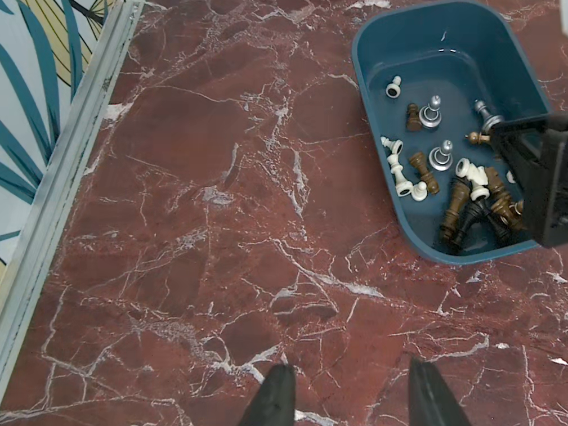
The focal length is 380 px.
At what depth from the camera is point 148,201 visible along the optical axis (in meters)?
0.409

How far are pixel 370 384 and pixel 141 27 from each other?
1.470ft

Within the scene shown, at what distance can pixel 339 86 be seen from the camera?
0.413m

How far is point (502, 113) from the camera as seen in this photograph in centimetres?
36.5

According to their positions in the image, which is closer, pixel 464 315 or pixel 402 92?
pixel 464 315

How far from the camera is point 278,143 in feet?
1.329

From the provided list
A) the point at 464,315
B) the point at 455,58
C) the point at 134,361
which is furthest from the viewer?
the point at 455,58

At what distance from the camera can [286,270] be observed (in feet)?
1.210

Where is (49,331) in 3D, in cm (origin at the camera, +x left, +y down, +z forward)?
(20.0, 9.3, 38.9)

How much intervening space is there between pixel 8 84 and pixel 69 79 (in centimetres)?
8.4

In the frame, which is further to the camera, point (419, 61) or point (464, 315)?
point (419, 61)

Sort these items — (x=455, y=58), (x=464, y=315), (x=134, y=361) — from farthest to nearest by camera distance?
(x=455, y=58) → (x=134, y=361) → (x=464, y=315)

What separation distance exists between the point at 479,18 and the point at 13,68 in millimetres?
488

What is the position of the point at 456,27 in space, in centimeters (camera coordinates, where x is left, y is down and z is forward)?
(-18.8, -19.0, 36.8)

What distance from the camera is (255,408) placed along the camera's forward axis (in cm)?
8.4

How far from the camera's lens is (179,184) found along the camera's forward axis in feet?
1.341

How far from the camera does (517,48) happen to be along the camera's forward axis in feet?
1.052

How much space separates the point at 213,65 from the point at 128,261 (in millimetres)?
216

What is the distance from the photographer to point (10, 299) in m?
0.437

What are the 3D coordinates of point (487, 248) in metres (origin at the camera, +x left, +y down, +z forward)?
(-0.192, 0.032, 0.334)

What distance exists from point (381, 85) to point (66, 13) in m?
0.388

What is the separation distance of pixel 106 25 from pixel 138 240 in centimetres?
31.4

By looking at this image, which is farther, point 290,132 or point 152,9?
point 152,9
